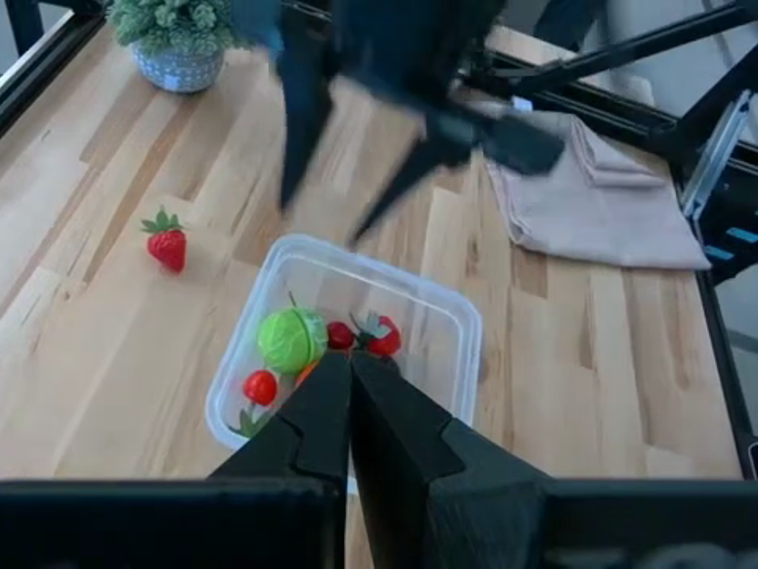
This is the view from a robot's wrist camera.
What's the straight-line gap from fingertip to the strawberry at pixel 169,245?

35 cm

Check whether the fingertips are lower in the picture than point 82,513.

no

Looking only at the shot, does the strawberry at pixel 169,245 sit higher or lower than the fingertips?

higher

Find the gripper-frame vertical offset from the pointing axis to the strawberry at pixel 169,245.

down: 6 cm

